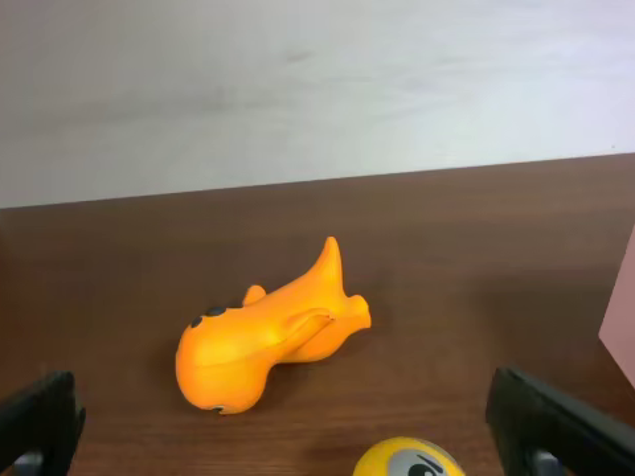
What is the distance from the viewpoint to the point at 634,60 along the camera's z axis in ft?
1.788

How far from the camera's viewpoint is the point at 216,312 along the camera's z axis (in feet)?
0.922

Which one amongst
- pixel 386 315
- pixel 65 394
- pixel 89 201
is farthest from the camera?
pixel 89 201

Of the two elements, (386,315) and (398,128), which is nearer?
(386,315)

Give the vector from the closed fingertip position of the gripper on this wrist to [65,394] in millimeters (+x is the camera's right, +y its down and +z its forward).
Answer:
(-45, -1, -9)

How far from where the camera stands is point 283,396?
0.989 feet

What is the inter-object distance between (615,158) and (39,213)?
0.824 meters

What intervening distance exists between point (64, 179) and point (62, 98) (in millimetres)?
125

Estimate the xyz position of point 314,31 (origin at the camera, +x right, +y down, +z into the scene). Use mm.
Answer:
(-5, -257, 532)

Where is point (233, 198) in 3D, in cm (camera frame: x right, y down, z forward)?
(-12.0, -5.5, 60.2)

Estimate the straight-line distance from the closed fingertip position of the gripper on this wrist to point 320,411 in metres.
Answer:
0.211

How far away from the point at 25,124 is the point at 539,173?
0.716 m

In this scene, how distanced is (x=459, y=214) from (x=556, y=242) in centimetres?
10.2

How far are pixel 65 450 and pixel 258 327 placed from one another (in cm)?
19.2

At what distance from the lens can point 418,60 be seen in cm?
54.8

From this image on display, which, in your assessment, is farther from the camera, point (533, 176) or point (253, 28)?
point (533, 176)

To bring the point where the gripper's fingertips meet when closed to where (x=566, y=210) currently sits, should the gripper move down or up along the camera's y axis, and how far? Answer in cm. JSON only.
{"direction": "up", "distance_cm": 6.4}

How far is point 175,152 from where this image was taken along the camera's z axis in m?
0.613

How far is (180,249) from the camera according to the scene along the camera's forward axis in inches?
19.42

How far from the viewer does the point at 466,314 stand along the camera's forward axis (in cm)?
35.9

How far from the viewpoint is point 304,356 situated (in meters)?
0.303

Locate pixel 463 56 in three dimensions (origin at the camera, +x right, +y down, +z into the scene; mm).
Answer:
(181, -226, 545)

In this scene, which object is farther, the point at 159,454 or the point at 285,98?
the point at 285,98

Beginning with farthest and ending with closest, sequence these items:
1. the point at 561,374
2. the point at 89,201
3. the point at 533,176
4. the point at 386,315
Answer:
1. the point at 89,201
2. the point at 533,176
3. the point at 386,315
4. the point at 561,374

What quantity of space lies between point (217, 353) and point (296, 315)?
0.187ft

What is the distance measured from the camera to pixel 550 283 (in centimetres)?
38.2

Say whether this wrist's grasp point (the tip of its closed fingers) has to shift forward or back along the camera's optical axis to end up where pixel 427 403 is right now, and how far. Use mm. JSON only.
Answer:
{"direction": "forward", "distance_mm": 193}
